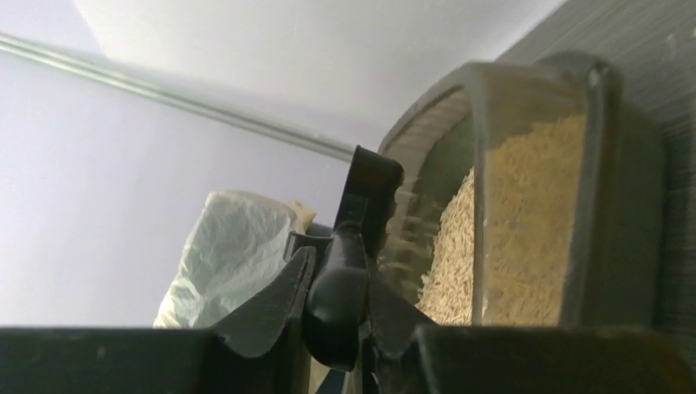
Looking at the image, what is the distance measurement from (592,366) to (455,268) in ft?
1.234

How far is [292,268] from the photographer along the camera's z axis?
0.119 meters

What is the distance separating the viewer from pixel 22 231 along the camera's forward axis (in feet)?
2.777

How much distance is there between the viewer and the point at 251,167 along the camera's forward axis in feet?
3.166

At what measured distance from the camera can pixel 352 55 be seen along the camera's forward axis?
617mm

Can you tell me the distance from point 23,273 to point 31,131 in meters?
0.291

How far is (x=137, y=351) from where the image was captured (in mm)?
33

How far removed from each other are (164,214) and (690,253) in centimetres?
89.4

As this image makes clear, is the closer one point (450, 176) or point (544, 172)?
point (544, 172)

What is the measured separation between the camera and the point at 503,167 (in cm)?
20.3

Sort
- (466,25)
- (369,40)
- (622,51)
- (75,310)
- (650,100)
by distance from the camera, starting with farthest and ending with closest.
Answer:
(75,310) → (369,40) → (466,25) → (622,51) → (650,100)

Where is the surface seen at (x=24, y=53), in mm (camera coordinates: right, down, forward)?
(-678, -300, 894)

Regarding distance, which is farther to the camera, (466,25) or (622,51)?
(466,25)

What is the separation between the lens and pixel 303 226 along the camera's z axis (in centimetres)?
48.0

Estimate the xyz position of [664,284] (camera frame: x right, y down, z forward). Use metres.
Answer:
(0.155, 0.043, 0.213)

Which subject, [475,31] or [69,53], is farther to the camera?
[69,53]

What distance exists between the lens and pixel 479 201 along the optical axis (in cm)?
20.4

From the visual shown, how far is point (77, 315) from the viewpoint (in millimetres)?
846

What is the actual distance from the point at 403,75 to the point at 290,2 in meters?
0.190

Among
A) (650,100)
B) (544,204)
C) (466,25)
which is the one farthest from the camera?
(466,25)

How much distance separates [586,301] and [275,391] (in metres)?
0.161

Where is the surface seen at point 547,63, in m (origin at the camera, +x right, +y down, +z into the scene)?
(0.116, -0.077, 0.254)

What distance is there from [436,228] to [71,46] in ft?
2.801
